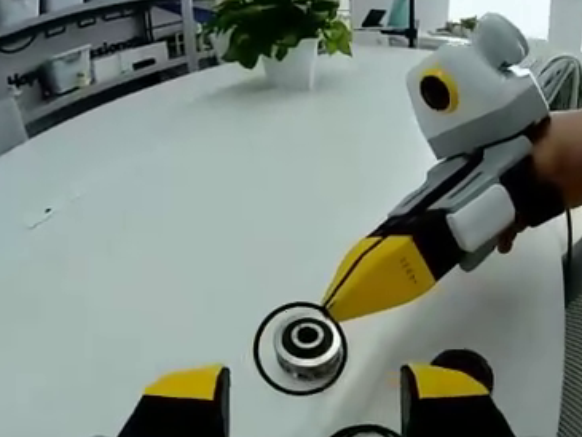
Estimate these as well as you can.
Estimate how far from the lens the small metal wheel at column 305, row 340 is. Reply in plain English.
Its depth is about 7.6 in.
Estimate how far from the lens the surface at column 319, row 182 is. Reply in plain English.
Its depth is about 15.4 in.
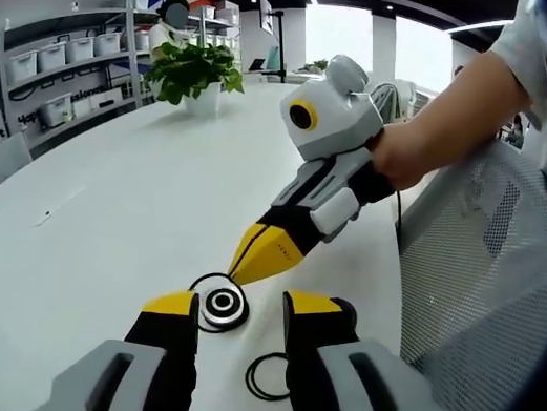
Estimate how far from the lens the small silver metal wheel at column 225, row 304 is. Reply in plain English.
Its depth is about 7.1 in.
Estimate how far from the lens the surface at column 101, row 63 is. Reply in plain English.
Its depth is about 58.0 in.
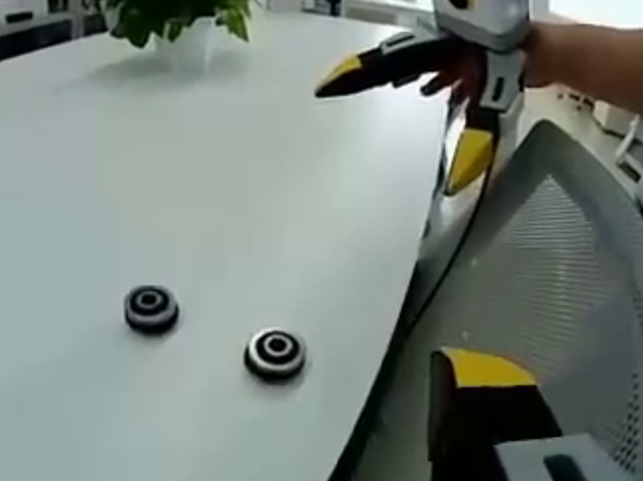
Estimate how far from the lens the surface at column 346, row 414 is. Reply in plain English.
Its depth is about 11.2 in.
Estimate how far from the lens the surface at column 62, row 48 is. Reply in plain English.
Its depth is about 39.7 in.
